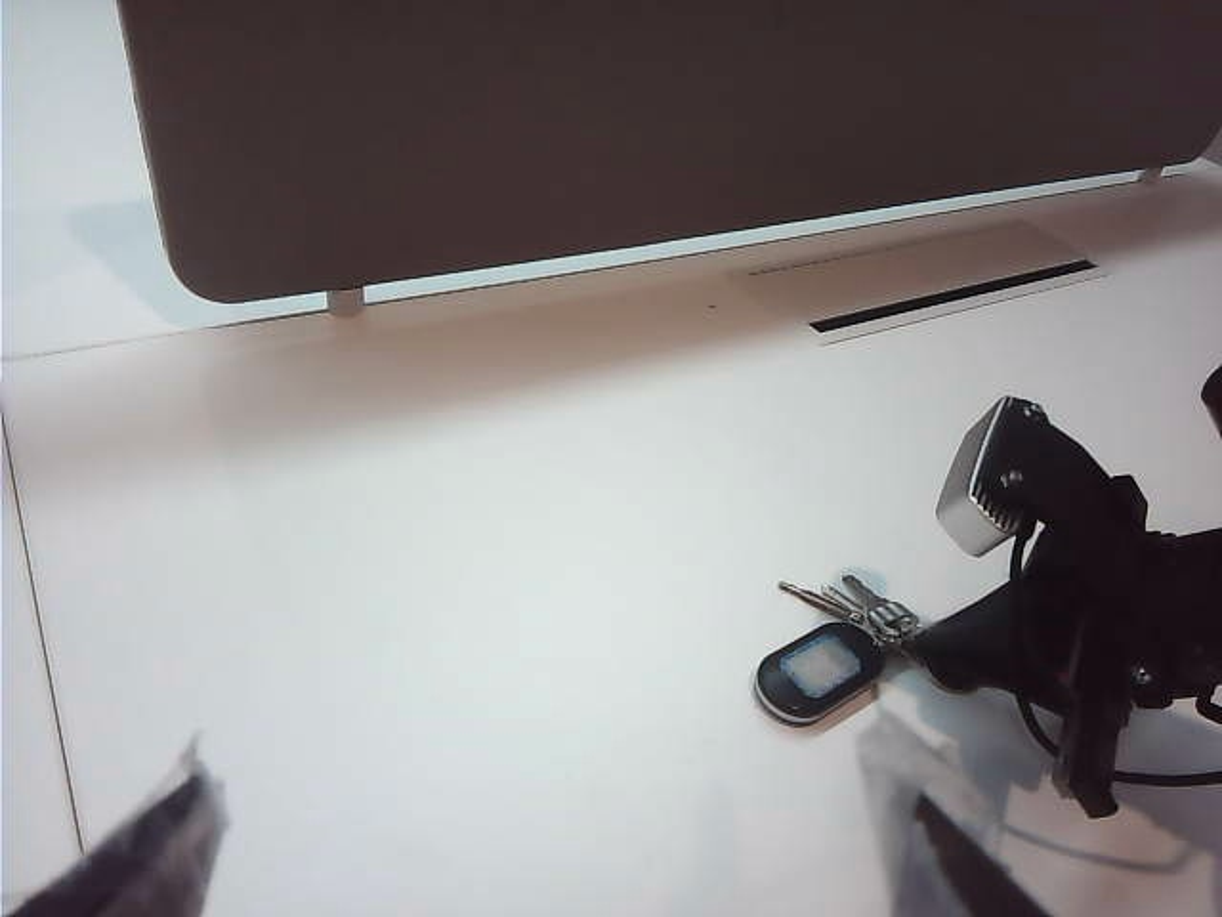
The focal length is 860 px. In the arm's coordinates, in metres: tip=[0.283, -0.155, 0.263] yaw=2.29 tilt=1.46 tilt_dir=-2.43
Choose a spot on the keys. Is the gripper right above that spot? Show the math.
Keys: at (841, 640)
Where the gripper would land: below the image
Offset right in the image ≈ 0.130 m
Offset up in the image ≈ 0.238 m
Image right, in the arm's axes = (cos(yaw), sin(yaw)) = (cos(2.29), sin(2.29)) = (-0.659, 0.752)
Image up, in the arm's axes = (-sin(yaw), cos(yaw)) = (-0.752, -0.659)
Move = offset right × image right + offset up × image up = 0.130 × (-0.659, 0.752) + 0.238 × (-0.752, -0.659) = (-0.265, -0.059) m
Target = tip + move = (0.283, -0.155) + (-0.265, -0.059) = (0.018, -0.214) m
Distance to move = √((-0.265)² + (-0.059)²) = 0.271 m
Lined up (within 0.02 m)? 0.271 ≥ 0.02, so no
